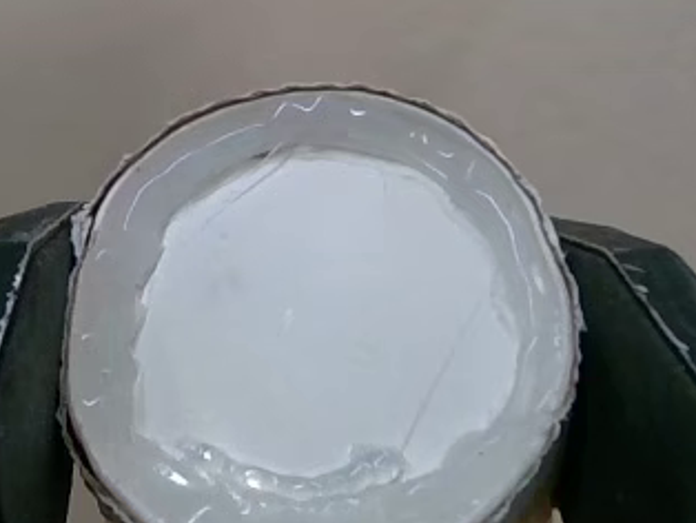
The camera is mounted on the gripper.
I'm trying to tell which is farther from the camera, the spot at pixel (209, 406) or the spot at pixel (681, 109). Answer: The spot at pixel (681, 109)
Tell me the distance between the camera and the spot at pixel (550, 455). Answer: 80mm
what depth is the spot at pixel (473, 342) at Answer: 82mm
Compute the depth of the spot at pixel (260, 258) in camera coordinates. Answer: 87mm
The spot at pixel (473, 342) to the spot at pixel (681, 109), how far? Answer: 246mm
